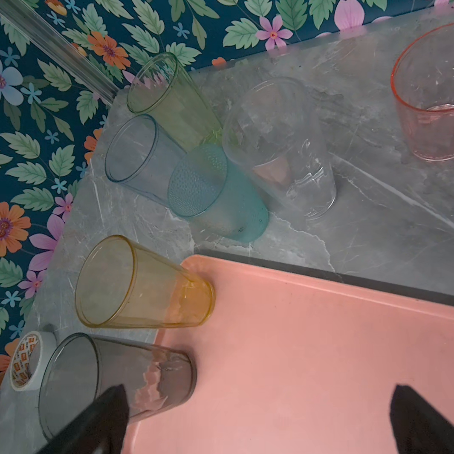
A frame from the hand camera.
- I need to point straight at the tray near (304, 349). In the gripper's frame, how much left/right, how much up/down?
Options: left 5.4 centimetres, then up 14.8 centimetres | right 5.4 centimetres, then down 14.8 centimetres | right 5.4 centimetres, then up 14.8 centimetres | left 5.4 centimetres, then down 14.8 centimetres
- right 5.4 centimetres, then down 14.8 centimetres
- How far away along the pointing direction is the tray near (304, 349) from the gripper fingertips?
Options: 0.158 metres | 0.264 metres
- 0.158 metres
